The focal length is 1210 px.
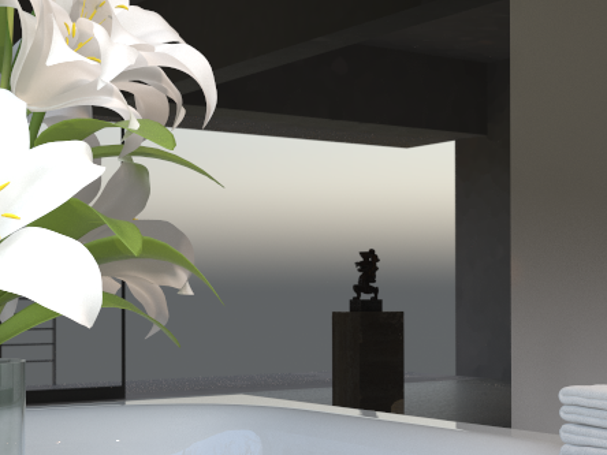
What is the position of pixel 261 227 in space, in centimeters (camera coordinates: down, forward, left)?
(0, 501, 17)

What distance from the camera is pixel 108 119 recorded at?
4681mm

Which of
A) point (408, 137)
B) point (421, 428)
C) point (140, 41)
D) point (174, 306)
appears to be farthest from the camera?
point (408, 137)

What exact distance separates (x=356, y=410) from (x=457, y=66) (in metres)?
2.89

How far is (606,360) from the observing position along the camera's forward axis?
6.03 meters

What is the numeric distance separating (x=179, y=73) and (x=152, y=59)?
3862 mm

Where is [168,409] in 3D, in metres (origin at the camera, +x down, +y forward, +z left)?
(0.48, 3.24, 0.36)

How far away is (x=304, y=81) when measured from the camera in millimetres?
5148

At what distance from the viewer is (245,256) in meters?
4.96

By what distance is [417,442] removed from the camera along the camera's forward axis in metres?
2.58

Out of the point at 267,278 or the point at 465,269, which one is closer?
the point at 267,278

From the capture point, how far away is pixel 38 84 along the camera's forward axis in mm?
950

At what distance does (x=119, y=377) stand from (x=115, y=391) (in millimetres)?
53

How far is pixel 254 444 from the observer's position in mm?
3076

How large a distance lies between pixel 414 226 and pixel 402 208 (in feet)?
0.34

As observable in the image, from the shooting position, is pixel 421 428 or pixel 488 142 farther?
pixel 488 142

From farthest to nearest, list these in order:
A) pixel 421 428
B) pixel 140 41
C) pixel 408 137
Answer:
pixel 408 137, pixel 421 428, pixel 140 41

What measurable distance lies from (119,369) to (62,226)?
12.1 ft

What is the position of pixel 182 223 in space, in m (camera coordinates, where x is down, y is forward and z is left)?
(-0.01, 4.82, 0.47)

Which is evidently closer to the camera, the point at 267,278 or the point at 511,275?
the point at 267,278

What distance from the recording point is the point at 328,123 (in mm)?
5203

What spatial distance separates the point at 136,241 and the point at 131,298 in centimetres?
378

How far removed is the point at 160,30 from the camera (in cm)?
108
